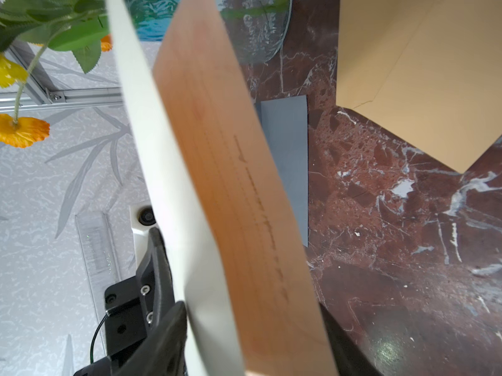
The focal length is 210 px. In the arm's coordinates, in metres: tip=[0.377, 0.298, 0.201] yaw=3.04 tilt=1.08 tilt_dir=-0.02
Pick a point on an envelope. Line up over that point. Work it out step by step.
Envelope: pixel (441, 81)
Where the gripper would land: (453, 197)
Error right in the image ≈ -0.039 m
Error up in the image ≈ 0.076 m
Image right, in the arm's axes = (cos(yaw), sin(yaw)) = (cos(3.04), sin(3.04)) = (-0.995, 0.101)
Image up, in the arm's axes = (-sin(yaw), cos(yaw)) = (-0.101, -0.995)
Move = error right · image right + error up · image up = -0.039 · (-0.995, 0.101) + 0.076 · (-0.101, -0.995) = (0.031, -0.080) m
Target = tip + move = (0.377, 0.298) + (0.031, -0.080) = (0.408, 0.218) m
Distance to move = √(0.031² + (-0.080)²) = 0.086 m
Lined up before the move (within 0.02 m)? 0.086 ≥ 0.02, so no
